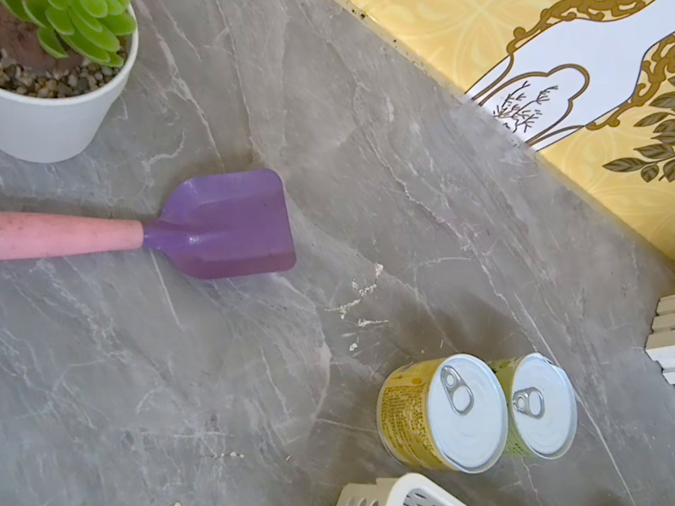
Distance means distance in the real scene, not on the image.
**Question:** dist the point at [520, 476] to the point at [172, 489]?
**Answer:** It's about 30.0 centimetres.

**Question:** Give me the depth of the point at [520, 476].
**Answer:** Close to 42.4 centimetres.

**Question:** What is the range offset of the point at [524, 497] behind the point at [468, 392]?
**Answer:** 7.9 centimetres.

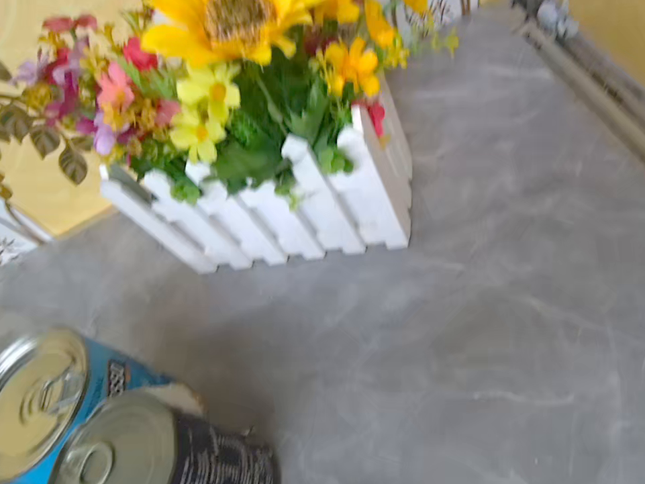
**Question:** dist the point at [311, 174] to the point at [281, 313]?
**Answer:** It's about 12.5 centimetres.

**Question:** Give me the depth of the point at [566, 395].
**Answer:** Close to 26.4 centimetres.

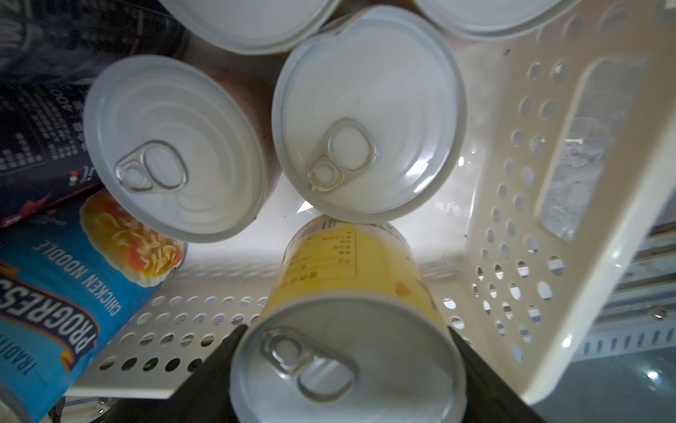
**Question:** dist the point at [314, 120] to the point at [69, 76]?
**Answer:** It's about 9.7 centimetres.

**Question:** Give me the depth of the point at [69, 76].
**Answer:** Close to 9.1 centimetres.

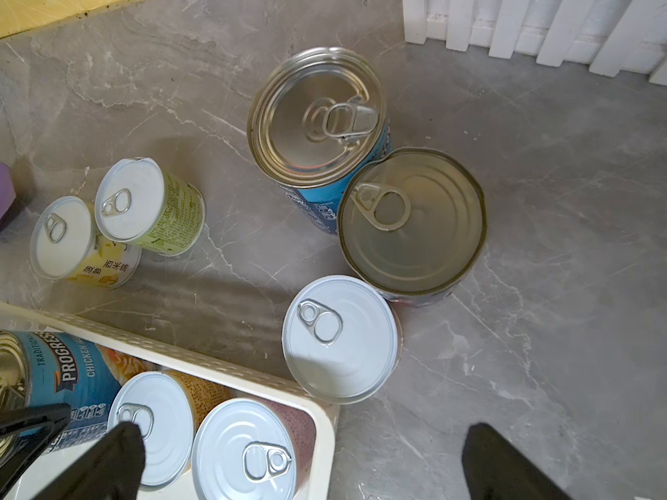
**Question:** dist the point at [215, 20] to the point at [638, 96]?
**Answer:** It's about 40.7 centimetres.

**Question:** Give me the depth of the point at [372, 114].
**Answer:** Close to 19.9 centimetres.

